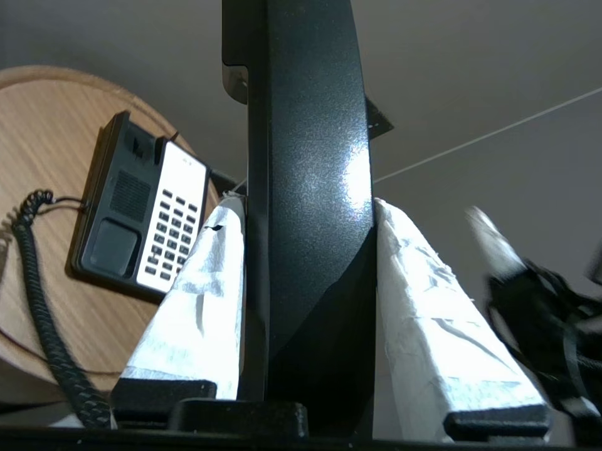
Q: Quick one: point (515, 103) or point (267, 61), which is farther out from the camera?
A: point (515, 103)
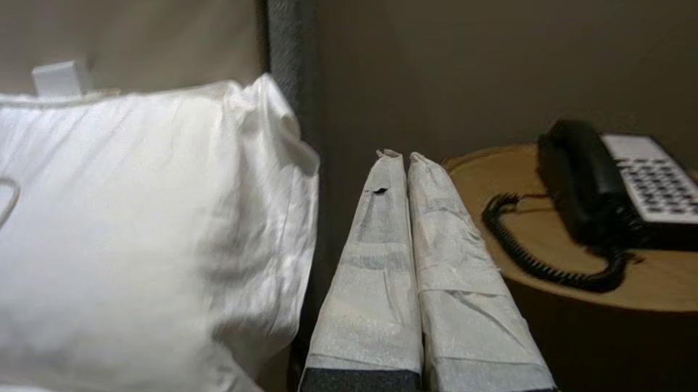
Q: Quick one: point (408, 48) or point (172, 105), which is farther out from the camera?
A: point (408, 48)
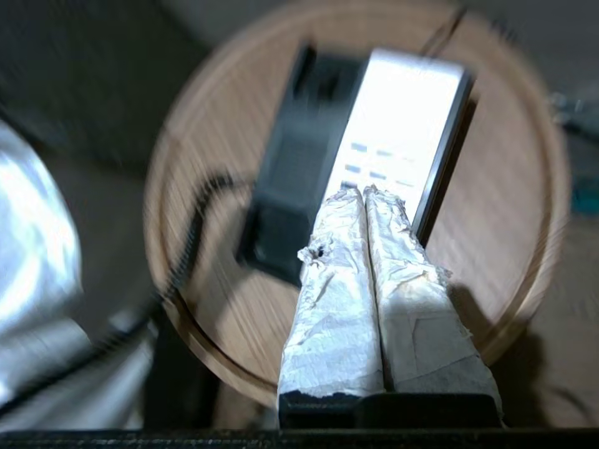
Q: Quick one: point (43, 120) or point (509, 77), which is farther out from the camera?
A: point (43, 120)
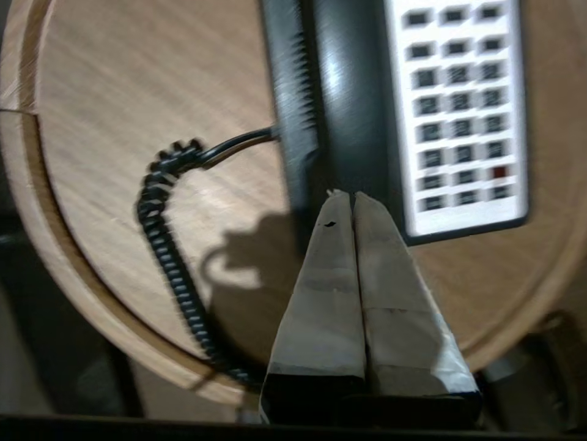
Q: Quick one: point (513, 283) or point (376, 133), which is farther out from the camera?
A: point (513, 283)
